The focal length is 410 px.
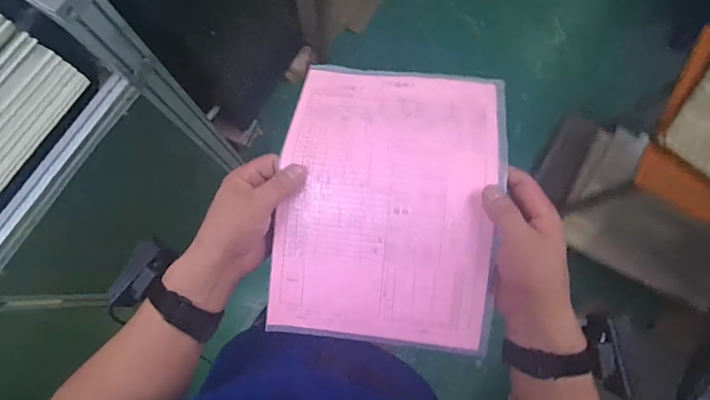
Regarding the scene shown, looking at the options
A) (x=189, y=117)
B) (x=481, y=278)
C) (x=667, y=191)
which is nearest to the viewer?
(x=481, y=278)

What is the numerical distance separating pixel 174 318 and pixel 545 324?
0.337m

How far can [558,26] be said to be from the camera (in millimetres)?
1803

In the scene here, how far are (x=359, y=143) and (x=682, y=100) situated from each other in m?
0.900

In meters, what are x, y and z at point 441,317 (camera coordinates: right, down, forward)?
(0.084, 0.114, 0.394)

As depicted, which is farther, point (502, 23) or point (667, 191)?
point (502, 23)

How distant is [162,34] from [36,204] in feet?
1.608

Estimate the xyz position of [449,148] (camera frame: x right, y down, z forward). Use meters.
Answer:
(0.093, -0.050, 0.399)

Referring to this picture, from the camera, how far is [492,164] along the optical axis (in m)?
0.392

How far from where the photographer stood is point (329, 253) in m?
0.410

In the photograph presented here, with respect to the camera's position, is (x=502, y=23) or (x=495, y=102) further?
(x=502, y=23)

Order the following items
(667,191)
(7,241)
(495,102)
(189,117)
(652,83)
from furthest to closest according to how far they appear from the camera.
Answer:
(652,83), (667,191), (189,117), (7,241), (495,102)

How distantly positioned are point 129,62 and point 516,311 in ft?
2.100

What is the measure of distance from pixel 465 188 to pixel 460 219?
0.093ft

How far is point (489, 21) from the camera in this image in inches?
71.02

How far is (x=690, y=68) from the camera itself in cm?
93.3

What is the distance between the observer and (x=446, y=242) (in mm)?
383

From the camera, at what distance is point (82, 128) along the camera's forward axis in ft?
2.076

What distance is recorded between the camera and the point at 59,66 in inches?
22.58

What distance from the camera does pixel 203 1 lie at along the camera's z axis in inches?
37.02

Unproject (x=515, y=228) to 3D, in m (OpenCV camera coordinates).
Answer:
(0.138, 0.024, 0.352)

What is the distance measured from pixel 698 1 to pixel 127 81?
184.1cm

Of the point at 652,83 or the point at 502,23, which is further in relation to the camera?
the point at 502,23
